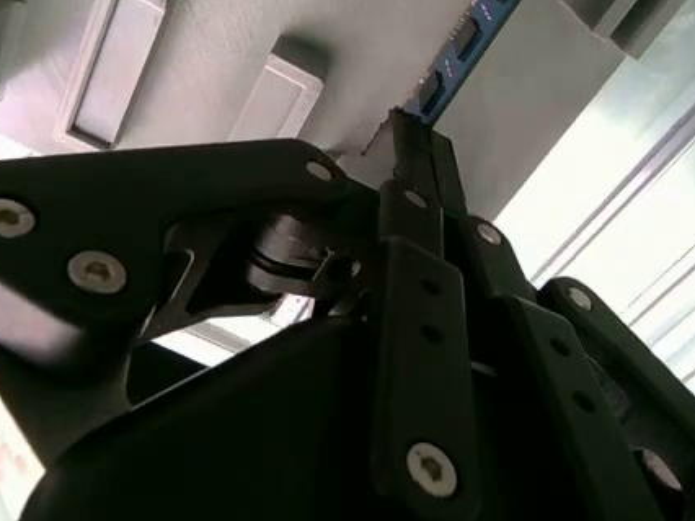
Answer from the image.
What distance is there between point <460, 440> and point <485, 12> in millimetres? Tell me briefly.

Between point <460, 440> and point <485, 12>, the distance is 114mm.

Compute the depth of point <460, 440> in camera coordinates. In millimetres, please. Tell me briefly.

The camera is separated from point <460, 440> by 74mm.

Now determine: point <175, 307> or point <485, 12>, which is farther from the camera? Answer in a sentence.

Of point <175, 307> and point <485, 12>, the more remote from the camera is point <485, 12>.

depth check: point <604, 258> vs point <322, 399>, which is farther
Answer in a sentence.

In terms of distance to the camera, between point <604, 258> and point <322, 399> the larger belongs to point <604, 258>.

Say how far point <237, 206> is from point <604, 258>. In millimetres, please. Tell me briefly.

The straight-line distance between point <237, 206> and point <604, 258> is 169mm.

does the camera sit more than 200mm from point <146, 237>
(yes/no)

no

